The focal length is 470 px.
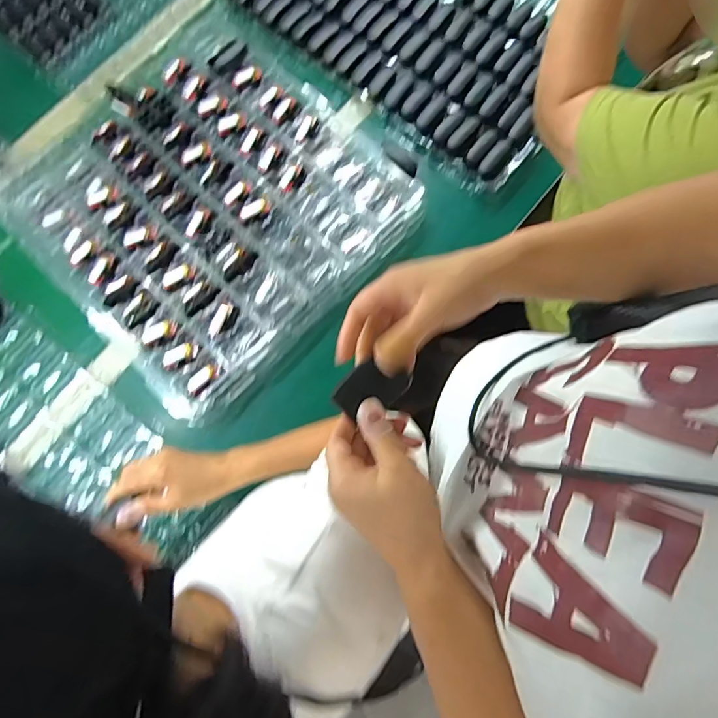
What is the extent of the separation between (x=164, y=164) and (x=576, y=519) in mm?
714

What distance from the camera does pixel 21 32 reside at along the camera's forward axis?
761 millimetres

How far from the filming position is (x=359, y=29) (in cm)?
75.8

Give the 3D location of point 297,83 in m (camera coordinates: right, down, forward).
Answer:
(-0.092, -0.412, 0.702)

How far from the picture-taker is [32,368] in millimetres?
702

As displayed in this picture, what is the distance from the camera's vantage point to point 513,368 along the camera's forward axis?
18.51 inches

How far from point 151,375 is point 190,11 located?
0.628m

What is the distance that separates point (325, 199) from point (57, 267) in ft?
1.284

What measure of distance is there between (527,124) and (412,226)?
22.4 centimetres

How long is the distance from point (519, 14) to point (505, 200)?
0.987ft

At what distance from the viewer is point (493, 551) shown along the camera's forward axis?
0.295m

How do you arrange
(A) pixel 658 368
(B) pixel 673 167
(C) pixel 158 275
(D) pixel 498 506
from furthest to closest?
(C) pixel 158 275
(B) pixel 673 167
(D) pixel 498 506
(A) pixel 658 368

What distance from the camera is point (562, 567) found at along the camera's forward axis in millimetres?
236

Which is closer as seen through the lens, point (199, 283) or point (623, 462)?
point (623, 462)

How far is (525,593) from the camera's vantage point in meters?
0.253

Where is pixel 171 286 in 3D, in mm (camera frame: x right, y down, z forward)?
(-257, -100, 655)

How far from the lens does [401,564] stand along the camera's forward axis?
31.0cm

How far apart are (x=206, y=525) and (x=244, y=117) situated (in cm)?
58.8

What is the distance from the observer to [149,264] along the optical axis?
661 mm

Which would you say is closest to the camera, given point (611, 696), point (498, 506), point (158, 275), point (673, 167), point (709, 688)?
point (709, 688)

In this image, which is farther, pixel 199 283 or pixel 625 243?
pixel 199 283

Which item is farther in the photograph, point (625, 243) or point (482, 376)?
point (482, 376)

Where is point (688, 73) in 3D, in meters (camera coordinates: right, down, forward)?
(0.413, -0.358, 0.568)
